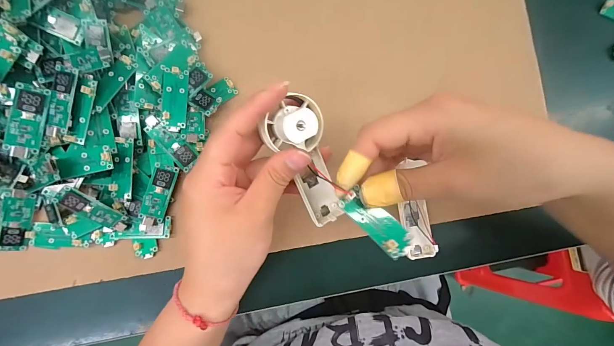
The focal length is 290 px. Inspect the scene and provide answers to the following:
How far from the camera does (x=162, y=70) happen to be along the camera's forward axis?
9.34 inches

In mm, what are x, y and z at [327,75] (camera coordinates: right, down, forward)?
(20, -93, 280)

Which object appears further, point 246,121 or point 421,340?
point 421,340

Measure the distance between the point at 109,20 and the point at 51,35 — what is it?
0.145ft

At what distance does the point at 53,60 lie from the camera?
0.711 feet

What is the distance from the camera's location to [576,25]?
30.0cm

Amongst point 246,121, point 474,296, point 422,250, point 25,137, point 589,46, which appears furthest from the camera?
point 474,296

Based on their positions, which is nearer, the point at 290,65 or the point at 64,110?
the point at 64,110

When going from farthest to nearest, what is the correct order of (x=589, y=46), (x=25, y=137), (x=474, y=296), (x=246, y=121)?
(x=474, y=296), (x=589, y=46), (x=25, y=137), (x=246, y=121)

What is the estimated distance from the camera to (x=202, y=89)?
0.816 ft

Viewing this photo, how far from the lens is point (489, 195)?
0.146m

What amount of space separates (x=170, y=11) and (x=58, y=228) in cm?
20.4

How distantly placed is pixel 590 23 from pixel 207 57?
388 millimetres

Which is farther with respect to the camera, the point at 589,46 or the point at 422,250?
the point at 589,46

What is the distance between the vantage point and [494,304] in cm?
104.6

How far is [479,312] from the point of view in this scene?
108.2cm

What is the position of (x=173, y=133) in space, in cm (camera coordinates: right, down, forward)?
(-11.2, -3.3, 24.4)

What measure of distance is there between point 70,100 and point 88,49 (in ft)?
0.143

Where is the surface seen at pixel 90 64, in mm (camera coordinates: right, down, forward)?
(-165, -82, 222)

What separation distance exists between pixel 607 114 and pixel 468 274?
80.3 centimetres

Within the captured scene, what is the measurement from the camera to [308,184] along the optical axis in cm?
20.8

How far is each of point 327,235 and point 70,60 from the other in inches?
9.65

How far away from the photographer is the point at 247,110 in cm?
16.4
